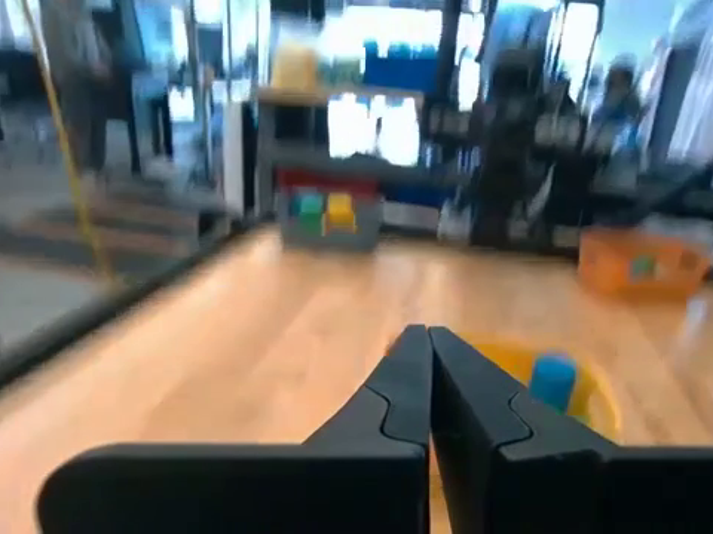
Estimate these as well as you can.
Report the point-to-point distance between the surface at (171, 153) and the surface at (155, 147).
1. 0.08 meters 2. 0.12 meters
2.
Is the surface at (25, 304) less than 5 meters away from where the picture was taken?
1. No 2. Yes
2.
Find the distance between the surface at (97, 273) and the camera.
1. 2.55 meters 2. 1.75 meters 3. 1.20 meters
1.
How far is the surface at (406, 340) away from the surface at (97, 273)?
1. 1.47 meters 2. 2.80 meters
2.
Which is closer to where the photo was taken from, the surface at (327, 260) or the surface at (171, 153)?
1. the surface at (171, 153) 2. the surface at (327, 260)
2.
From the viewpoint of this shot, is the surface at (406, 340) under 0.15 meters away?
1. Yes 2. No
1.
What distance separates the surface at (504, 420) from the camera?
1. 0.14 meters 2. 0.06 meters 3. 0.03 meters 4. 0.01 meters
2.
